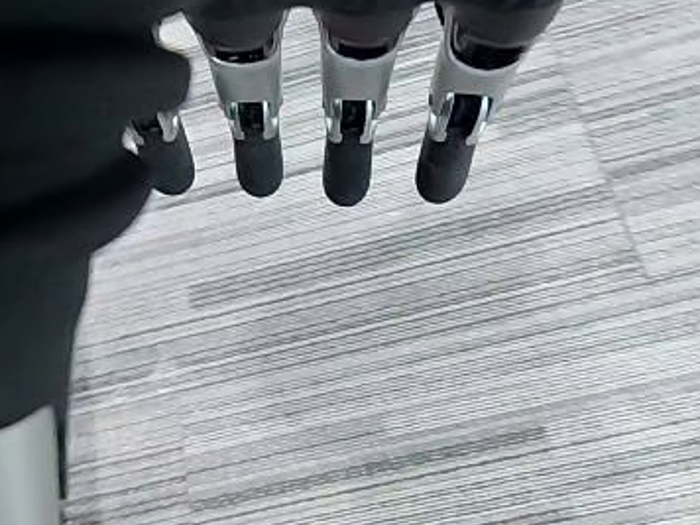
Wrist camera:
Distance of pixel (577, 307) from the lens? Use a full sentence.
Looking through the camera, pixel (577, 307) is about 59.3 cm away.

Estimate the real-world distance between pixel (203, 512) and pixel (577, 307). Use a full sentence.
The direct distance between pixel (203, 512) and pixel (577, 307) works out to 39.3 cm.

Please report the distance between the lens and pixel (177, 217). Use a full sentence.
From the viewpoint of this photo, pixel (177, 217) is 66.5 cm away.

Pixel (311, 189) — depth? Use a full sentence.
Looking through the camera, pixel (311, 189) is about 66.3 cm away.

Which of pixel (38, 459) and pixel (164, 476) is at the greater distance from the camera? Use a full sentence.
Between pixel (38, 459) and pixel (164, 476), the more distant from the lens is pixel (164, 476).

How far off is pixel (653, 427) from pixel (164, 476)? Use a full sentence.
The straight-line distance between pixel (164, 476) and pixel (653, 427) is 43.9 cm.

